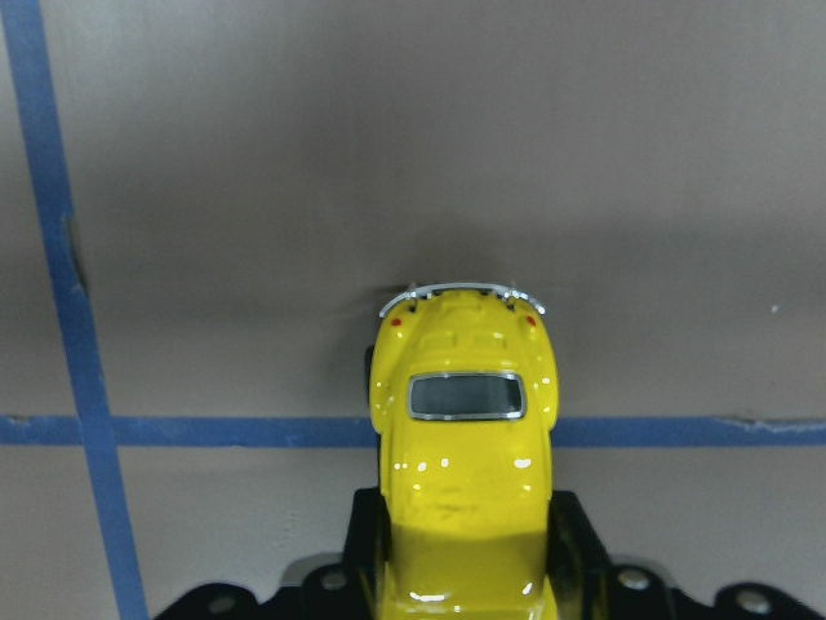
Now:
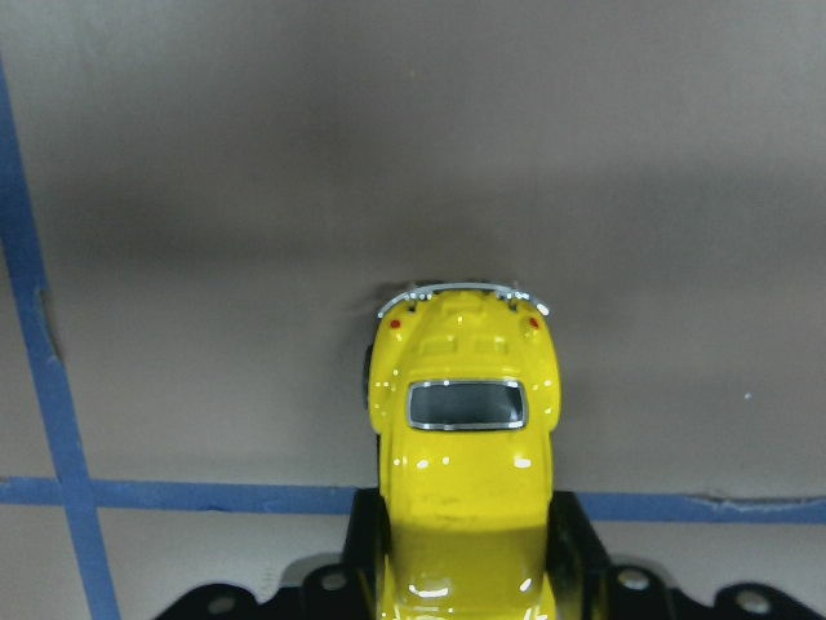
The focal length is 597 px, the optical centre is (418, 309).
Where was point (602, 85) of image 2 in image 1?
out of view
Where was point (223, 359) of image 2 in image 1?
[246, 283]
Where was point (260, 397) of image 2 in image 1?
[282, 322]
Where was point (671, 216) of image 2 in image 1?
[689, 119]
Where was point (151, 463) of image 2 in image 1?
[173, 396]
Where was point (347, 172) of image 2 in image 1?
[369, 83]
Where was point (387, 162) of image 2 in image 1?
[408, 71]
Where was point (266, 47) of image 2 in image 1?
out of view
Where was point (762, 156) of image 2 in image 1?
[776, 55]
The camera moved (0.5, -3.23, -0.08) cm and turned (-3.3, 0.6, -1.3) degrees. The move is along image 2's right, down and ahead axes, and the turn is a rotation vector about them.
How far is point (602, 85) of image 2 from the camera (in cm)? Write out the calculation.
Match in image 1: out of view, so can't triangulate
Estimated depth ≈ 14.1 cm
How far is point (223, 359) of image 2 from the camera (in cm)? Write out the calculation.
Match in image 1: (246, 283)
Lens distortion: small
Without the rotation = (246, 283) rotated by (3.3, -0.6, 1.3) degrees = (239, 244)
Disparity in y = 244 − 359 = -115 px
Pixels from centre = 244 − 309 = -65 px
Depth = (focal length × move down − pixels from centre × move ahead) / disparity = (597 × (-3.23) − (-65) × (-0.08)) / (-115) = (-1928.31 − 5.2) / (-115) = -1933.51 / (-115) = 16.8 cm
